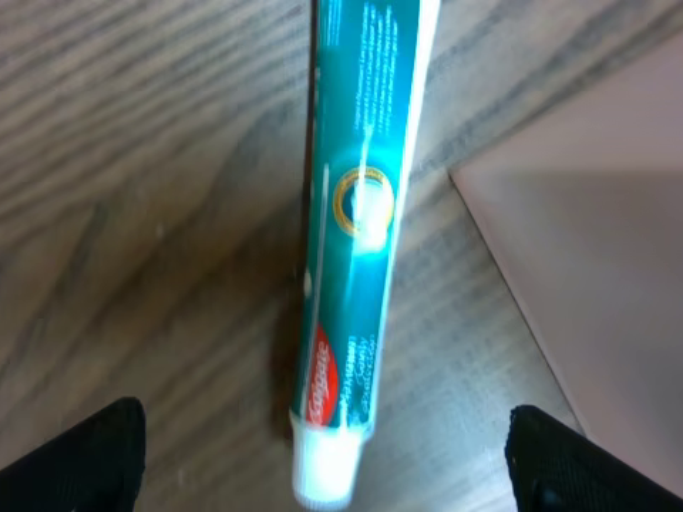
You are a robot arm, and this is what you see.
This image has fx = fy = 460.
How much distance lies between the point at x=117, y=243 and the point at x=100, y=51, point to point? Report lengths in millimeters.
The distance is about 50 mm.
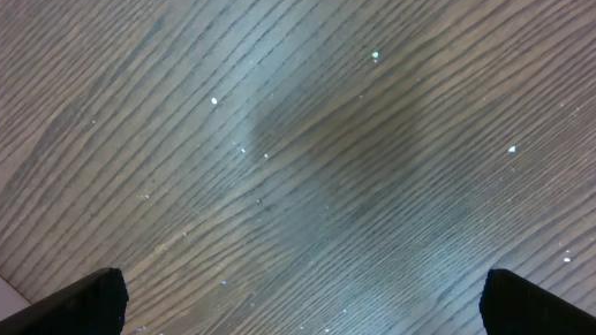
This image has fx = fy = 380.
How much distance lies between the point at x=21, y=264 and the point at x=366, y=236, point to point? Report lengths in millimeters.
The distance is about 268 mm.
